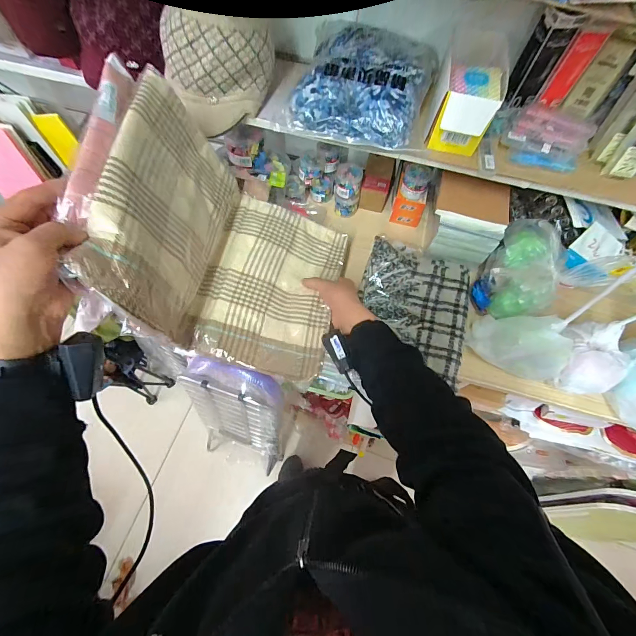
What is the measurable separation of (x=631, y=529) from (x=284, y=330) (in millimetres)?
2015

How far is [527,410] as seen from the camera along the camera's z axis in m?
0.843

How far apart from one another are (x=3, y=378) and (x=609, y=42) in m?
0.934

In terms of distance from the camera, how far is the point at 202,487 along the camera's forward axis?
146.7 centimetres

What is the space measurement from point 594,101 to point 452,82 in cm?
29.0

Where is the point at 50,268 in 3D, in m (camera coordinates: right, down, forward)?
(-0.267, -0.049, 0.313)

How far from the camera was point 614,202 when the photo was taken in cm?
58.7

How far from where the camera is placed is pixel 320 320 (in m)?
0.591

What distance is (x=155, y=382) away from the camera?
154.9 centimetres

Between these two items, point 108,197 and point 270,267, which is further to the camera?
point 270,267

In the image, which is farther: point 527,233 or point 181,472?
point 181,472

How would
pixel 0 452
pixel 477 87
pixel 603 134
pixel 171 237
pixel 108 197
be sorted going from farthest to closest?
pixel 603 134 > pixel 477 87 > pixel 171 237 > pixel 108 197 > pixel 0 452

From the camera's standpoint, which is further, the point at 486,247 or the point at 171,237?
the point at 486,247

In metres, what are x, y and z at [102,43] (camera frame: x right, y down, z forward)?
(-0.378, -0.480, 0.550)

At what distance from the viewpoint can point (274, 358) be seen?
21.65 inches

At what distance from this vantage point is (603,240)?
2.069 feet

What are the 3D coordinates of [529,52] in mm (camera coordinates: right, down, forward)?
(369, -463, 547)

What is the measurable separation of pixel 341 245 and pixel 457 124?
29.4 cm

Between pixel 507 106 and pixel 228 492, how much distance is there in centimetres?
171.6

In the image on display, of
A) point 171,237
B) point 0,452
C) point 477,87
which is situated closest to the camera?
point 0,452

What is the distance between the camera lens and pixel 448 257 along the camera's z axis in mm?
706

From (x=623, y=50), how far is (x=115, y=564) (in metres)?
2.086

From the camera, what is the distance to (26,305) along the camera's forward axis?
297mm
